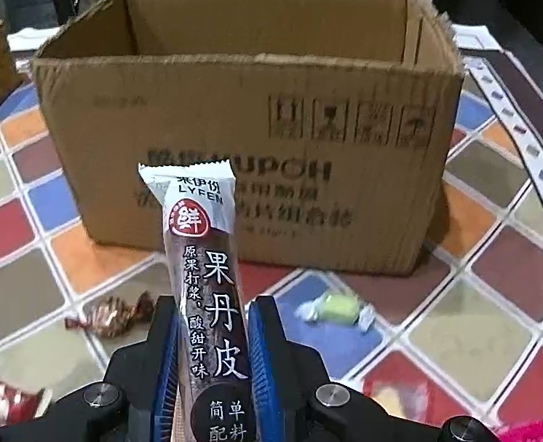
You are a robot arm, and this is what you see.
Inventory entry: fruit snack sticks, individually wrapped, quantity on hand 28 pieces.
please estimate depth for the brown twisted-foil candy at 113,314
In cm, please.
About 25.3 centimeters
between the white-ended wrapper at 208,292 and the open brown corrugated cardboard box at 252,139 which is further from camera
The open brown corrugated cardboard box
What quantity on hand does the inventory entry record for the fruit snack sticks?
The recorded quantity on hand is 28 pieces.
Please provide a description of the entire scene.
A black gripper holds an upright, narrow snack packet with Chinese lettering in front of an open brown cardboard box. The box stands on a surface with a multicoloured tile pattern. Several small wrapped items, including a brown one and a pale green one, lie around the gripper.
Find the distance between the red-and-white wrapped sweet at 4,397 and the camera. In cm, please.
About 20.6 centimeters
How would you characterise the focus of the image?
Somewhat soft, but mostly legible.
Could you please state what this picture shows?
The picture shows a black gripper holding a slender wrapped snack before an open cardboard box on a colourful tile-patterned surface.
